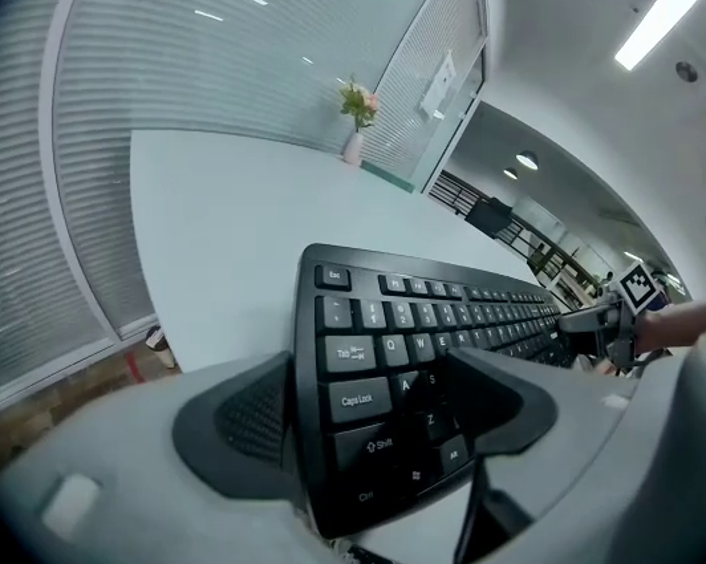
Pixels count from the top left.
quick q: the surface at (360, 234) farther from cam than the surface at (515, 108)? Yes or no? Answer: no
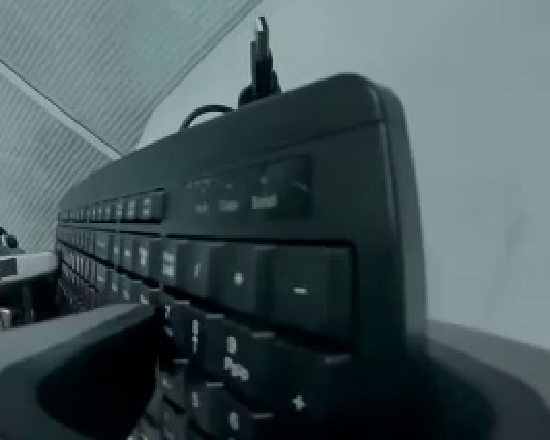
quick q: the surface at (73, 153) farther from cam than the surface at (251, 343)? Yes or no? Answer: yes
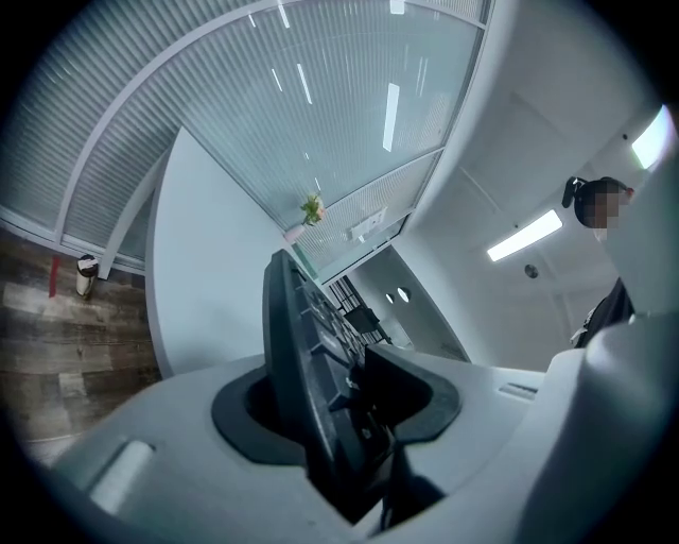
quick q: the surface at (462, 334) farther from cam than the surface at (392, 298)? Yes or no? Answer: no
